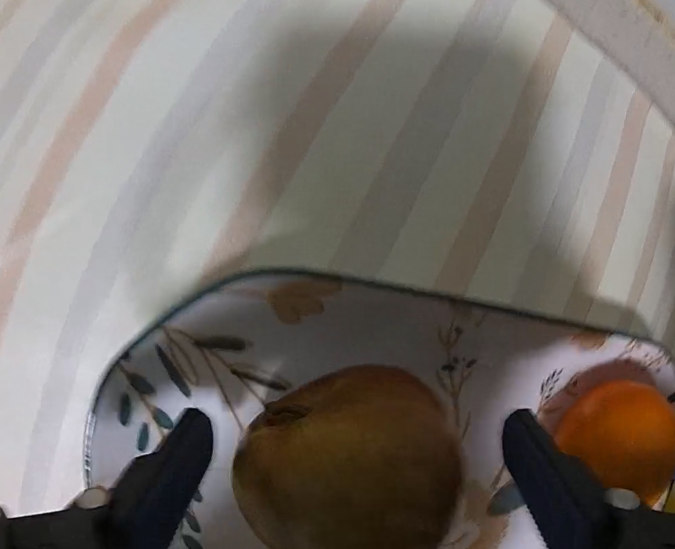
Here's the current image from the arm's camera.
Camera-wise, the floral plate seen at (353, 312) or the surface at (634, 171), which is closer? the floral plate seen at (353, 312)
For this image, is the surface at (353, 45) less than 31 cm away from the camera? yes
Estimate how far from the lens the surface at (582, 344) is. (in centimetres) 15.4 cm
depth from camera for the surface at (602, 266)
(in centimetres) 18.0 cm
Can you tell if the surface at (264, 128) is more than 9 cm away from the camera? yes
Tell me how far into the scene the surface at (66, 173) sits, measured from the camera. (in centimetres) 13.8 cm
